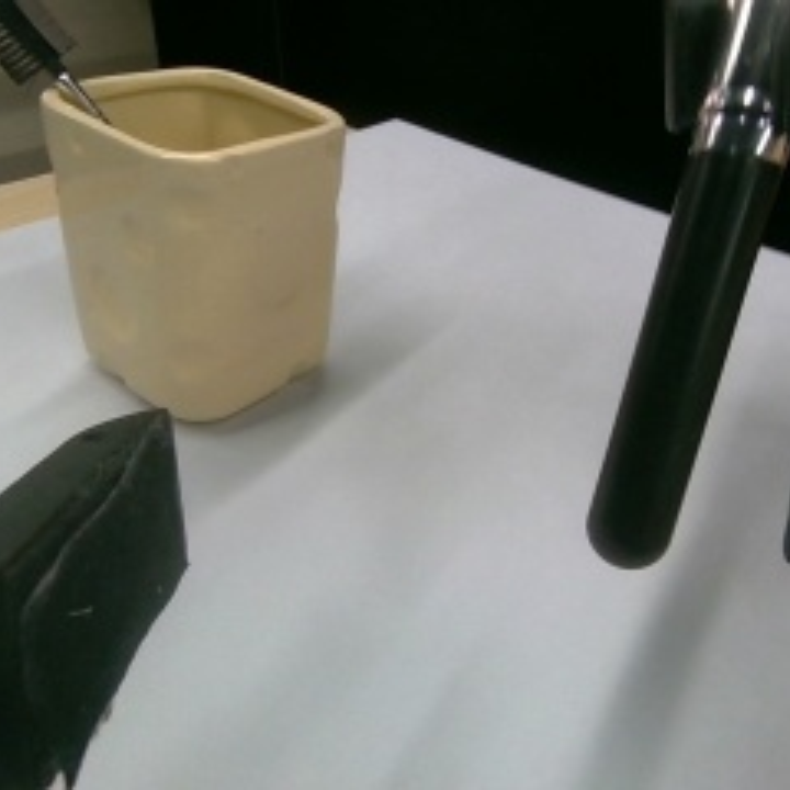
Of the two objects, the cup at (199, 182) and the stiff glossy black handle at (722, 209), the larger is the cup.
The span of the cup at (199, 182) from edge to edge is 0.096m.
The span of the stiff glossy black handle at (722, 209) from edge to edge is 0.015m.
For the stiff glossy black handle at (722, 209) versus the cup at (199, 182), closer to the camera is the stiff glossy black handle.
